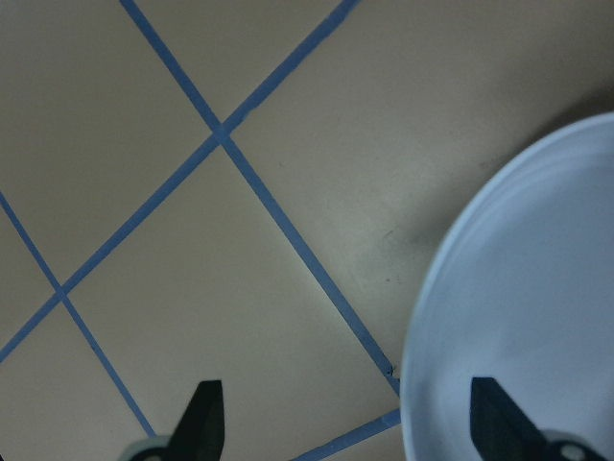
Input: Out of the surface at (561, 125) and the surface at (132, 120), which one is the farther away?
Output: the surface at (132, 120)
Input: Is the surface at (82, 284) nearer to the camera than the surface at (297, 300), or the other way round?
Output: the surface at (297, 300)
Input: How far is the surface at (337, 336) from where the picture was taken (inches)?
Output: 12.6 inches
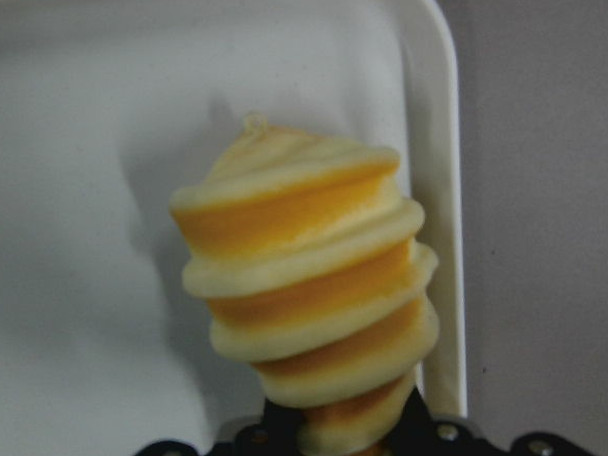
Input: Out of the surface at (266, 318) and the surface at (491, 20), which one is the farther away?
Output: the surface at (491, 20)
Input: Is the surface at (127, 423) nearer to the camera than the surface at (89, 69), or the other way round?
Output: the surface at (89, 69)
Input: How far is the surface at (350, 356) from where the picture was taken (inches)?
Output: 4.4 inches
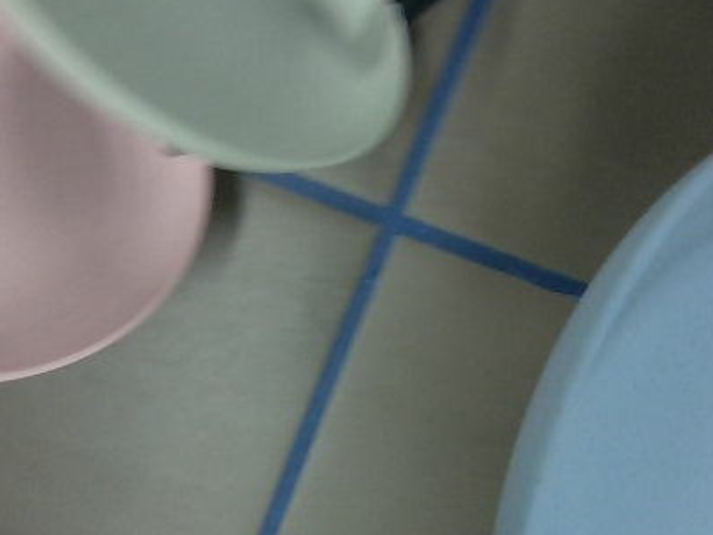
Input: Is the surface at (166, 270) nearer to the camera than the surface at (88, 436), or the other way round?
Output: the surface at (166, 270)
Input: How far is the surface at (291, 364) from where the picture was taken (inches)?
Output: 16.1 inches
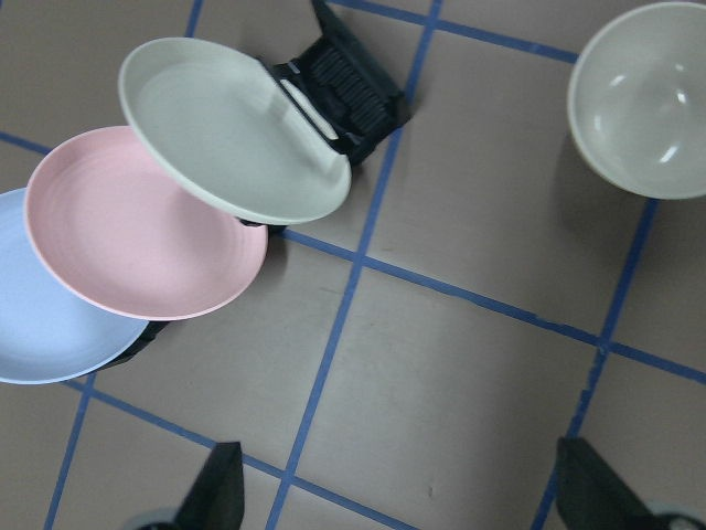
Input: How far is the surface at (147, 241) from where the picture was taken (inches)?
Output: 18.9 inches
